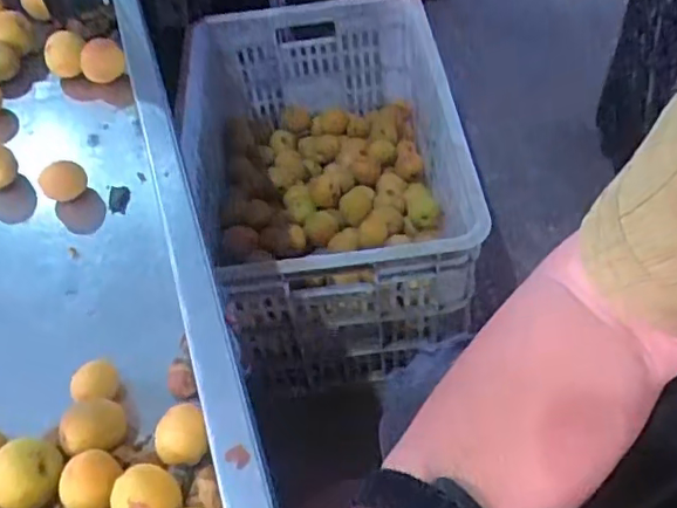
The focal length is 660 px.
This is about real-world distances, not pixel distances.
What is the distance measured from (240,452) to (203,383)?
5.5cm

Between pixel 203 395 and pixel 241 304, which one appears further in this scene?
pixel 241 304

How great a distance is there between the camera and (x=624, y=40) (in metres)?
1.063

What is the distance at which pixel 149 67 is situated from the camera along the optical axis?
66.7 centimetres

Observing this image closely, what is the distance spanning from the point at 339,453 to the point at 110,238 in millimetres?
491

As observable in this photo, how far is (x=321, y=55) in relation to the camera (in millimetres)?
1126

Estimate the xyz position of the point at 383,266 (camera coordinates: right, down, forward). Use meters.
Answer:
(0.049, 0.014, 0.726)

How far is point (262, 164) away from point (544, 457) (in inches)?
33.66

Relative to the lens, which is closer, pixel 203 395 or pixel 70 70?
pixel 203 395

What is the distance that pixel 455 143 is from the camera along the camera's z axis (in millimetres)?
811

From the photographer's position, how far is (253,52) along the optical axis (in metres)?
1.130

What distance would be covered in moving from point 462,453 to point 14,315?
1.366 feet

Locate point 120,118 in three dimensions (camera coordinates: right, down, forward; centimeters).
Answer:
(-22.5, -13.9, 68.9)

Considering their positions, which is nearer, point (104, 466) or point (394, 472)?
point (394, 472)

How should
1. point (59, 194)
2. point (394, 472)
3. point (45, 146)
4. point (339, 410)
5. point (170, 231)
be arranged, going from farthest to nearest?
1. point (339, 410)
2. point (45, 146)
3. point (59, 194)
4. point (170, 231)
5. point (394, 472)

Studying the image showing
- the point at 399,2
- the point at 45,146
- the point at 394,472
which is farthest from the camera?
the point at 399,2

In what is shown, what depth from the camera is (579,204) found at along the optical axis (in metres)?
1.088

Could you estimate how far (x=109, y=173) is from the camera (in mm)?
635

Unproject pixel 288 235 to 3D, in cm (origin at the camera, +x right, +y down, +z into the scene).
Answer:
(-6.9, -2.5, 92.3)

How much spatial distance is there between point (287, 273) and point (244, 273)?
46 mm

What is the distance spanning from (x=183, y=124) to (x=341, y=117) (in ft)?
1.119

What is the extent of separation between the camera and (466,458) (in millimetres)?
267

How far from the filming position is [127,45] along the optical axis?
0.721 metres
